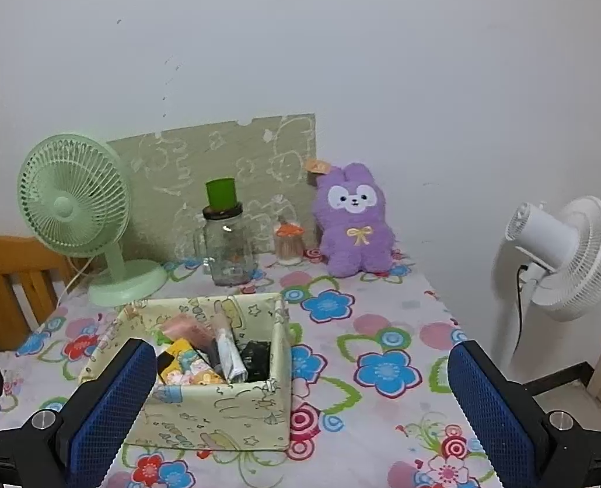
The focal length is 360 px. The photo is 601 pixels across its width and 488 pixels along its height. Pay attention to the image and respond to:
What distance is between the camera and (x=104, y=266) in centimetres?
74.1

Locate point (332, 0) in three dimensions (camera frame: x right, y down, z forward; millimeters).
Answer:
(62, -475, 583)

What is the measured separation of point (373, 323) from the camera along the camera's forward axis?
1.619 feet

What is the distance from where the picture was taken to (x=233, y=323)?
0.411 meters

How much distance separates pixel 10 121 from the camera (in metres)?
0.607

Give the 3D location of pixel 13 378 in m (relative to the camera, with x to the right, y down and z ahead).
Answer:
(-0.436, 0.205, 0.388)

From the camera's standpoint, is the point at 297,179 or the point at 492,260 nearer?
the point at 297,179

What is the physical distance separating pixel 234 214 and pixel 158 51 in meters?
0.372

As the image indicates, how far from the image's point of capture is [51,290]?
75.5cm

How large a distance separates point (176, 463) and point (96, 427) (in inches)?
11.61

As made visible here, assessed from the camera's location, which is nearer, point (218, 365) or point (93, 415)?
point (93, 415)

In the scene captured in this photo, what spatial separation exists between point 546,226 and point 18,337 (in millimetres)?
1373

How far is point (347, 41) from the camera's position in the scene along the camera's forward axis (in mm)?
618

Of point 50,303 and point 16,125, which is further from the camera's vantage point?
point 50,303

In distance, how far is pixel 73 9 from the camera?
53.1 cm

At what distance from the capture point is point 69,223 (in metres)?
0.486

